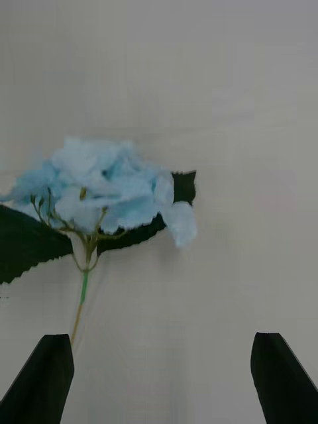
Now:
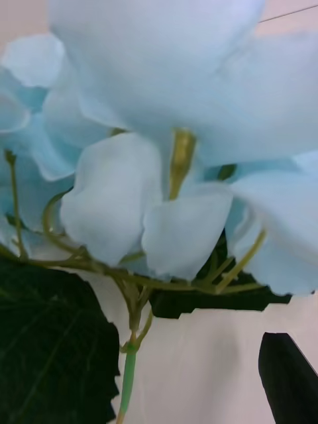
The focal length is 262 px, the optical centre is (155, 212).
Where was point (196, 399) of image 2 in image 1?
[121, 311]
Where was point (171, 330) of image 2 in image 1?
[112, 273]
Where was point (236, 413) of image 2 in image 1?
[139, 322]
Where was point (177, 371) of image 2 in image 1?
[113, 295]
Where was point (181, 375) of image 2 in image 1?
[115, 298]
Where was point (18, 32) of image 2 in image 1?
[65, 135]
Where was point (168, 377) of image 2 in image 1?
[109, 298]
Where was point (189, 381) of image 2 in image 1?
[118, 301]
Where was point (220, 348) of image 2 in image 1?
[134, 286]
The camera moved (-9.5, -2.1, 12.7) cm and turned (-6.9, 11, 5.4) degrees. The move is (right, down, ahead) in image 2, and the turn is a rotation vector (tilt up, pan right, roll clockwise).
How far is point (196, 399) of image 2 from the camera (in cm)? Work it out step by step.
Same point in image 1: (121, 311)
Lens distortion: small
With the camera's turn undone = (121, 311) rotated by (6.9, -11, -5.4) degrees = (79, 285)
Shift in x = 79 − 196 = -117 px
Pixels from centre = 79 − 155 = -76 px
Depth = (focal length × move right − pixels from centre × move ahead) ÷ shift = (262 × (-9.5) − (-76) × 12.7) ÷ (-117) = (-2489 − (-965.2)) ÷ (-117) = -1523.8 ÷ (-117) = 13.0 cm
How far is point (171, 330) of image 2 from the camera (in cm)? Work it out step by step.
Same point in image 1: (112, 273)
Lens distortion: small
With the camera's turn undone = (112, 273) rotated by (6.9, -11, -5.4) degrees = (64, 249)
Shift in x = 64 − 171 = -107 px
Pixels from centre = 64 − 155 = -91 px
Depth = (focal length × move right − pixels from centre × move ahead) ÷ shift = (262 × (-9.5) − (-91) × 12.7) ÷ (-107) = (-2489 − (-1155.7)) ÷ (-107) = -1333.3 ÷ (-107) = 12.5 cm
